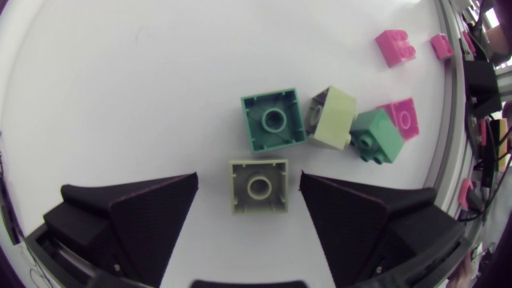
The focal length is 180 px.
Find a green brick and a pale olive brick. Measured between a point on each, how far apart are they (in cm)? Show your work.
Green brick: at (274, 120), depth ≈ 10.2 cm
Pale olive brick: at (259, 186), depth ≈ 10.1 cm
Difference across the image ≈ 3.9 cm
Depth difference = 10.2 - 10.1 = 0.1 cm
Distance = sqrt(difference across the image^2 + depth difference^2) = sqrt(3.9^2 + 0.1^2) = 3.9 cm
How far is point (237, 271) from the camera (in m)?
0.114
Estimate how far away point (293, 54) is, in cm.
12.2
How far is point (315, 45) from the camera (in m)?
0.122
